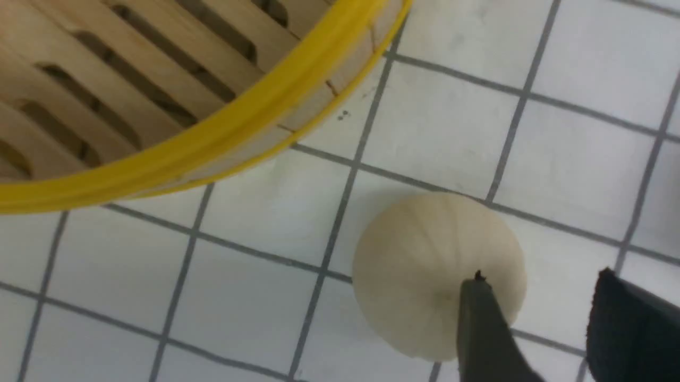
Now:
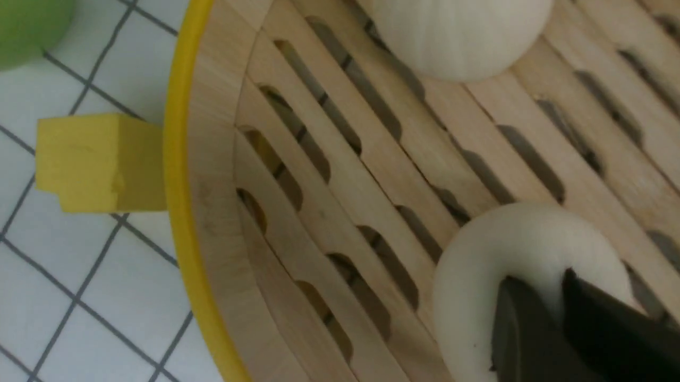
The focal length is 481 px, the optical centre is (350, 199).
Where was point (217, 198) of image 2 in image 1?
out of view
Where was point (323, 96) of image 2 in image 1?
out of view
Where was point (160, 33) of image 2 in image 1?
out of view
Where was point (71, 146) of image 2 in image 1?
out of view
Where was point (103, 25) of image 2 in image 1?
out of view
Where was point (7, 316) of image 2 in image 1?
out of view
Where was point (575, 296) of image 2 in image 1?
on the gripper
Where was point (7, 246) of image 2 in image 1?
out of view
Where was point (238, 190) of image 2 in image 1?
out of view
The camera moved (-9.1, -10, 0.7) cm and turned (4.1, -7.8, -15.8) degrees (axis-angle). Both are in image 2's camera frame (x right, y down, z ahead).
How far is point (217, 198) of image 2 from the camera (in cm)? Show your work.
In image 1: out of view, so can't triangulate
Depth ≈ 16.1 cm
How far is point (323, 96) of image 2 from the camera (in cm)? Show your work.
In image 1: out of view, so can't triangulate
Depth ≈ 17.6 cm
